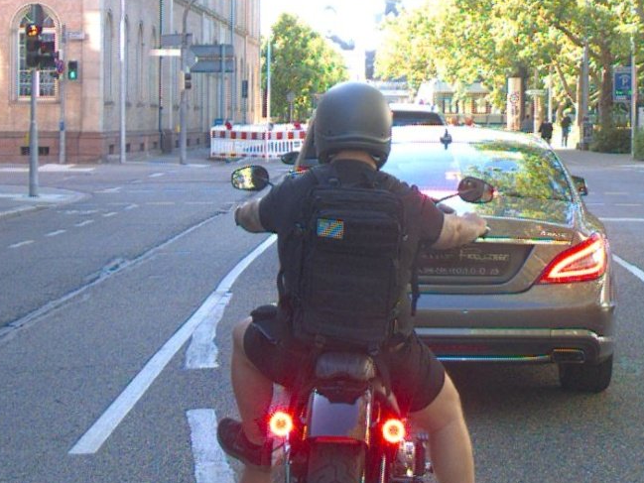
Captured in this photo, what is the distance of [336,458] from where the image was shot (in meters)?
4.55

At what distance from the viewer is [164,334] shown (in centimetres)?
1154

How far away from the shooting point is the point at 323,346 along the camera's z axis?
4.98 metres

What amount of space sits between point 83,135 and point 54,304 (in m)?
35.7

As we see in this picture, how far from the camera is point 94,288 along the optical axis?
14868mm

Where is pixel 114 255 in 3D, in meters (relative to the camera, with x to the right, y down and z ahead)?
(-2.34, 0.14, 18.36)

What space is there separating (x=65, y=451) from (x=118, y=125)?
44.7 meters

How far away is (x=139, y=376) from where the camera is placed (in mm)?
9630

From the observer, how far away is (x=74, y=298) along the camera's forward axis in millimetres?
14067

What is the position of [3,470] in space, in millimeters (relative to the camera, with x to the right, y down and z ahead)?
(-1403, 957, 7282)

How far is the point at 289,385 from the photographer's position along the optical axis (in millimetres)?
5534

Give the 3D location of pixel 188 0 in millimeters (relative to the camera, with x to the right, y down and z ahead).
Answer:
(-5425, -9313, 64821)

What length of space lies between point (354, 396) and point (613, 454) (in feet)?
9.56

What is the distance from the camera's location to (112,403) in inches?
348

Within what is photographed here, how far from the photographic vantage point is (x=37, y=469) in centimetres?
718
